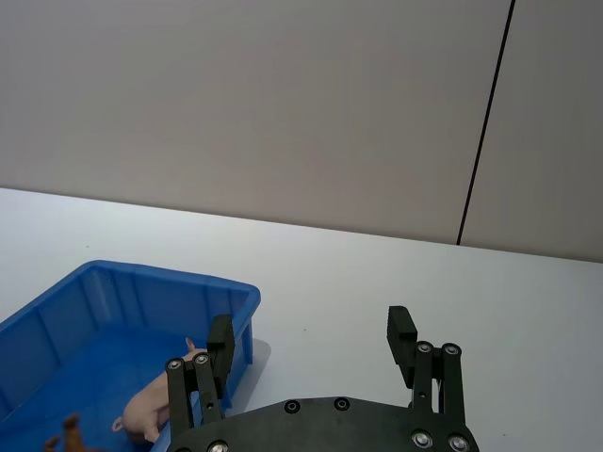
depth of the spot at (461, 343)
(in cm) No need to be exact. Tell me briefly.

36 cm from the camera.

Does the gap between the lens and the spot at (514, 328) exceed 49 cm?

No.

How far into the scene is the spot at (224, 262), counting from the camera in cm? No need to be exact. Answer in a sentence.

It's roughly 48 cm from the lens.

